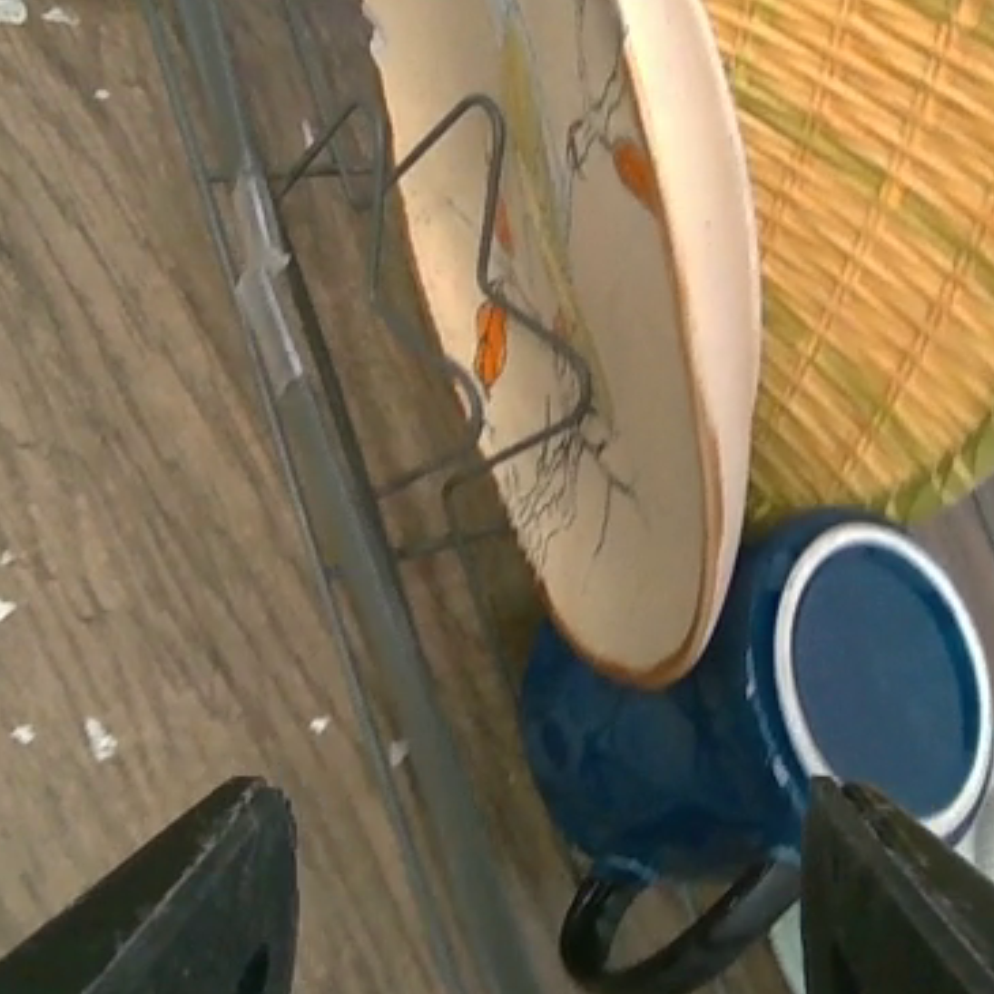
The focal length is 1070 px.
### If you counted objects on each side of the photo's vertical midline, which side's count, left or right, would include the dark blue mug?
right

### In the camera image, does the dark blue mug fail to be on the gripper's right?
no

